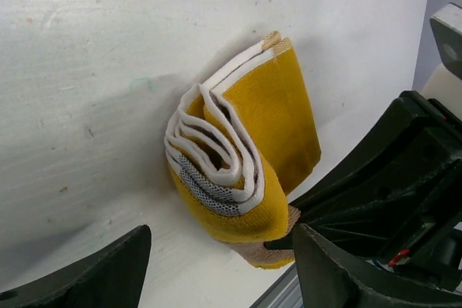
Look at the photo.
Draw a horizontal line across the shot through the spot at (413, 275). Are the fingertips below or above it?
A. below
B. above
B
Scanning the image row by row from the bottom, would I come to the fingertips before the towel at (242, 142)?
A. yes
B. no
A
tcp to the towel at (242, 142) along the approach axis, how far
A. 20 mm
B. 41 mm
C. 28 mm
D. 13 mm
B
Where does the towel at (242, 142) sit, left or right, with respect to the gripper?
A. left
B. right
B
